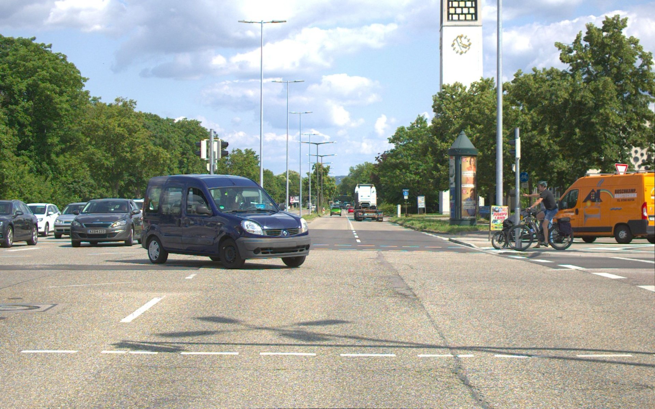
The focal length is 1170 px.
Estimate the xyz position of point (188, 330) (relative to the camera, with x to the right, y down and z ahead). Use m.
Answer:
(-1.42, 1.34, 12.08)

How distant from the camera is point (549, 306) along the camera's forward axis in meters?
14.7

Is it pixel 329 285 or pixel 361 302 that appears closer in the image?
pixel 361 302

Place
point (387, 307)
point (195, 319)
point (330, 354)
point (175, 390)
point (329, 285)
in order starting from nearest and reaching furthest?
1. point (175, 390)
2. point (330, 354)
3. point (195, 319)
4. point (387, 307)
5. point (329, 285)

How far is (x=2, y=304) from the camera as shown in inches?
567

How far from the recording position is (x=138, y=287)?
17.2 meters

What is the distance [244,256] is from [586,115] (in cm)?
3724

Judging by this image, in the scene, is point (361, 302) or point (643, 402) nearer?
point (643, 402)

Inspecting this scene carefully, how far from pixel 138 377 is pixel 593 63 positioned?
157 ft

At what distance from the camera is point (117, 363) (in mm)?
9850

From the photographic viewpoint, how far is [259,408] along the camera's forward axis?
8075 mm

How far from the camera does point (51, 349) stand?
34.7ft

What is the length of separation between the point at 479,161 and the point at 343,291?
158ft

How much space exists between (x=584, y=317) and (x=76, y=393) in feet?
22.8

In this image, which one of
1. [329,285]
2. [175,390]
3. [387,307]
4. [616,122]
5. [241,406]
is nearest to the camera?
[241,406]

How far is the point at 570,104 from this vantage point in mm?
54619

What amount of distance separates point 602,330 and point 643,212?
95.6 ft

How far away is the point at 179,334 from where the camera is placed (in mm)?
11798

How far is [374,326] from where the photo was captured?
12721 mm

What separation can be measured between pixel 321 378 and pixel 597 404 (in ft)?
7.11

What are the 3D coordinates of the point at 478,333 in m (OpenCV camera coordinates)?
(1.57, 1.37, 12.05)

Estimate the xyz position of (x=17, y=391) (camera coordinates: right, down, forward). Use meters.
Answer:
(-2.22, 1.38, 8.46)
